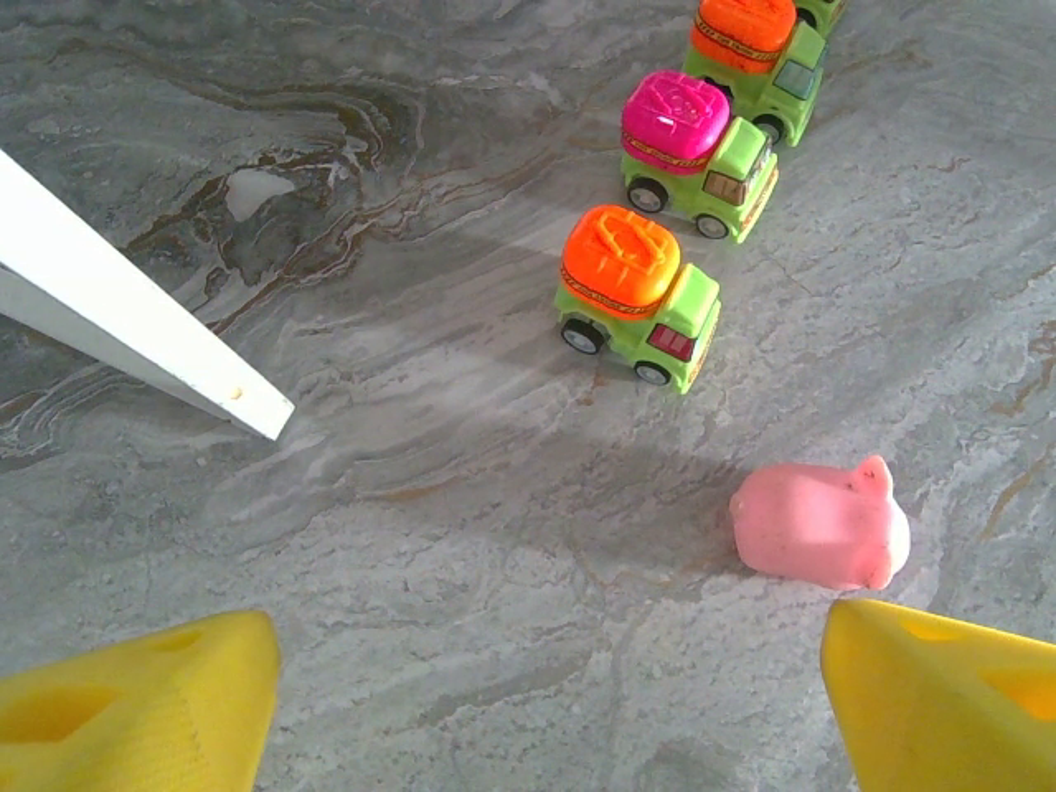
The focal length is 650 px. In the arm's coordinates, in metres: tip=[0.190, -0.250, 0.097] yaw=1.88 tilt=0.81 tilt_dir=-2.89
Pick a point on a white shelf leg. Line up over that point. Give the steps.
White shelf leg: at (132, 314)
Spot straight below the gripper: (528, 640)
Offset right in the image ~ -0.071 m
Offset up in the image ~ 0.052 m
Image right, in the arm's axes = (cos(yaw), sin(yaw)) = (cos(1.88), sin(1.88)) = (-0.304, 0.953)
Image up, in the arm's axes = (-sin(yaw), cos(yaw)) = (-0.953, -0.304)
Move = offset right * image right + offset up * image up = -0.071 * (-0.304, 0.953) + 0.052 * (-0.953, -0.304) = (-0.028, -0.083) m
Target = tip + move = (0.190, -0.250) + (-0.028, -0.083) = (0.162, -0.333) m
Length of the move = sqrt((-0.028)**2 + (-0.083)**2) = 0.088 m
Lined up to begin with (within 0.02 m)? 0.088 >= 0.02, so no
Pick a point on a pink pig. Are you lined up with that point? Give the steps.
Pink pig: at (820, 525)
Spot straight below the gripper: (528, 640)
Offset right in the image ~ 0.071 m
Offset up in the image ~ 0.026 m
Image right, in the arm's axes = (cos(yaw), sin(yaw)) = (cos(1.88), sin(1.88)) = (-0.304, 0.953)
Image up, in the arm's axes = (-sin(yaw), cos(yaw)) = (-0.953, -0.304)
Move = offset right * image right + offset up * image up = 0.071 * (-0.304, 0.953) + 0.026 * (-0.953, -0.304) = (-0.046, 0.060) m
Target = tip + move = (0.190, -0.250) + (-0.046, 0.060) = (0.144, -0.190) m
Length of the move = sqrt((-0.046)**2 + 0.060**2) = 0.076 m
Lined up (within 0.02 m)? 0.076 >= 0.02, so no
